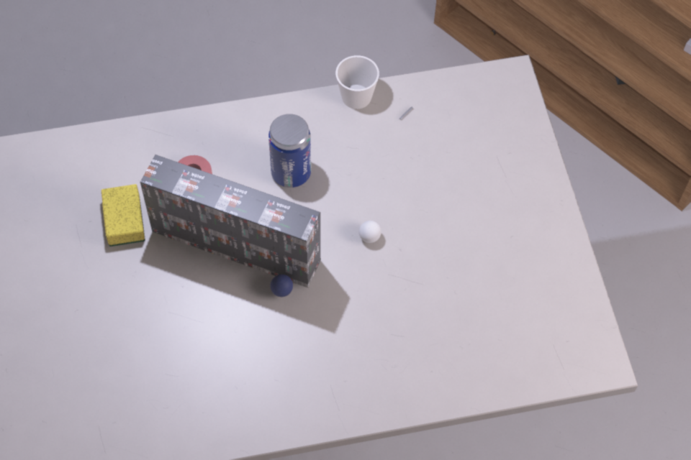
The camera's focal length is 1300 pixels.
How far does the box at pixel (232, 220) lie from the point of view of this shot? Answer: Roughly 7.1 feet.
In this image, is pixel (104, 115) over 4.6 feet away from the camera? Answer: Yes.
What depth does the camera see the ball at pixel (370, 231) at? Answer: Roughly 7.5 feet.
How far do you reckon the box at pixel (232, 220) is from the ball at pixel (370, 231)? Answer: Roughly 0.9 feet.
